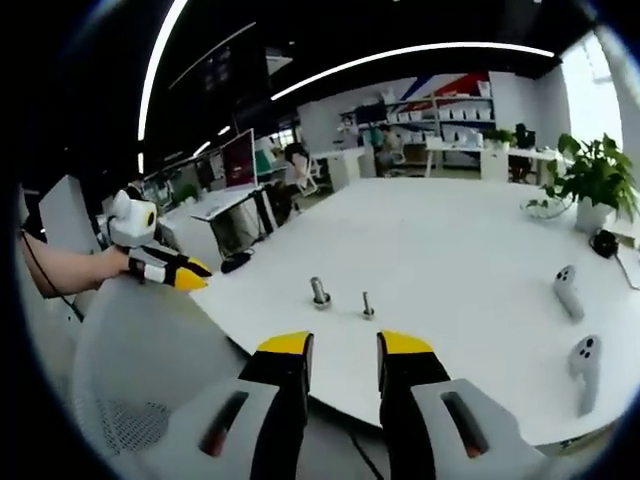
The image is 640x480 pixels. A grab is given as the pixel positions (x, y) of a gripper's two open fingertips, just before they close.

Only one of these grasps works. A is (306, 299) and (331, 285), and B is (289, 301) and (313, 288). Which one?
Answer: A

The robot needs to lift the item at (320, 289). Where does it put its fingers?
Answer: [[306, 287], [332, 295]]

